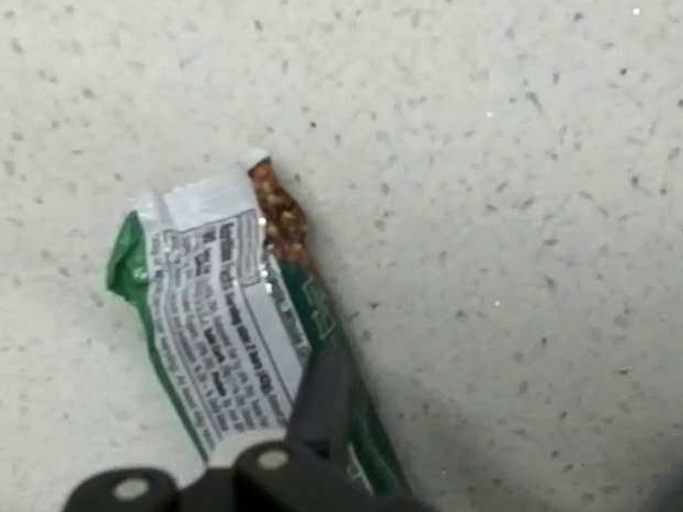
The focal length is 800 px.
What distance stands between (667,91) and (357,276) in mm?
82

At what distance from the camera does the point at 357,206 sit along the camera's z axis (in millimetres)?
190

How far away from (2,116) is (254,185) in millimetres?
66

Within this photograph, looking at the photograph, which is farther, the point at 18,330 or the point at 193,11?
the point at 18,330

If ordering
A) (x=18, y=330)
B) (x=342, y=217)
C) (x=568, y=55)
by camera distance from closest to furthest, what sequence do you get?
(x=568, y=55), (x=342, y=217), (x=18, y=330)

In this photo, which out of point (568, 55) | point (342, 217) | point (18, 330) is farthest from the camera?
point (18, 330)

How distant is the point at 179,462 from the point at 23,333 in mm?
53

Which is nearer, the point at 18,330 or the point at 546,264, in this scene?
the point at 546,264

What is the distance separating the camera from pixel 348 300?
198mm

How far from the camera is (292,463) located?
111 millimetres

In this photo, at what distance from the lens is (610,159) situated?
0.17 meters

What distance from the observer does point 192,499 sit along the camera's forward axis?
0.12 meters

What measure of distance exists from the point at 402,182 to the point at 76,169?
0.263ft

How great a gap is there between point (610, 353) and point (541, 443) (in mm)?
30

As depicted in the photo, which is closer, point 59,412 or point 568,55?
point 568,55

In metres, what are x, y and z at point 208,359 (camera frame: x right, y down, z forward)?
(-0.029, 0.023, 0.180)

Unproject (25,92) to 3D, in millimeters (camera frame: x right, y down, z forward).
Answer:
(-74, -39, 199)

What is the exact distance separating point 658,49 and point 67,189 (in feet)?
0.47

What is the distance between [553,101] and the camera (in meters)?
0.17

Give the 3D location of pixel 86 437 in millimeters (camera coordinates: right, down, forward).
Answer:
(-70, 50, 226)

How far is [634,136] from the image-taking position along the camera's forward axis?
6.80 inches

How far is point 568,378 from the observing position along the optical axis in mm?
192

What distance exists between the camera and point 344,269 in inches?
7.71
